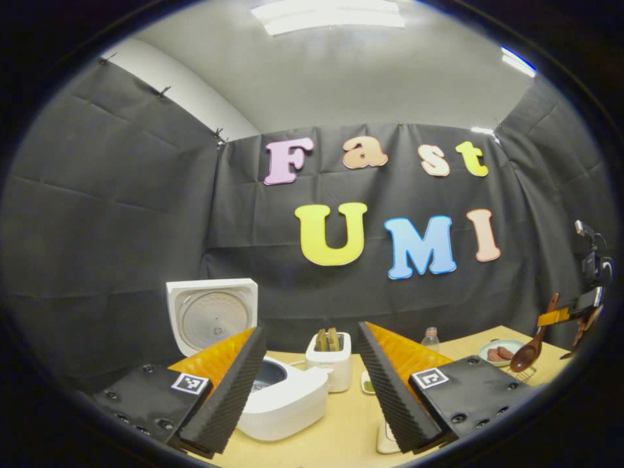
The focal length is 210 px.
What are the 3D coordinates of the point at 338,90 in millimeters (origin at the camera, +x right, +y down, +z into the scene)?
(372, -2149, 2088)

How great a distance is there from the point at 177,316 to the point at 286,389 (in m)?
0.316

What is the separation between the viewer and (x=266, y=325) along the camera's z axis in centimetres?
91.7

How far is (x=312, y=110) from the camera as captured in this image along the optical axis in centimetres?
258.9

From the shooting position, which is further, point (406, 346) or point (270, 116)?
point (270, 116)

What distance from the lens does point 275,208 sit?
3.513 ft

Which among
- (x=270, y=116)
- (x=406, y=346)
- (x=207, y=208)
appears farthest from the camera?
(x=270, y=116)

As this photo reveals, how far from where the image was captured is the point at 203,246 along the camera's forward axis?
1076 mm

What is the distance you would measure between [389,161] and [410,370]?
3.737 feet

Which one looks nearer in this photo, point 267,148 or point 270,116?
point 267,148

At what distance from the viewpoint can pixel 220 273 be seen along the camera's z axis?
101.9cm

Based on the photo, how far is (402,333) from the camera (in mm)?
774

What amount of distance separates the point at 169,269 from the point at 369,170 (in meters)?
1.165

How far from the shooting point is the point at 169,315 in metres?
0.379

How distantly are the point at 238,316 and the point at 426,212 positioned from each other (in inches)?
36.42

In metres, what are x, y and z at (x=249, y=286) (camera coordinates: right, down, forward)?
(-0.172, 0.164, 0.536)

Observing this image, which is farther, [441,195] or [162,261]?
[441,195]

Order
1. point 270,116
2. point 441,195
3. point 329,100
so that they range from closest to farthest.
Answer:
1. point 441,195
2. point 329,100
3. point 270,116

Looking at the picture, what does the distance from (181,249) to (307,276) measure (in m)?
0.663

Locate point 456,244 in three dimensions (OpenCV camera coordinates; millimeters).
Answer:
(679, 55, 801)

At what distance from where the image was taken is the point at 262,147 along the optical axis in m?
1.238

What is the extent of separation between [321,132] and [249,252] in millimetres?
948

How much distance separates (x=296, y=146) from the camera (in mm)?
1189
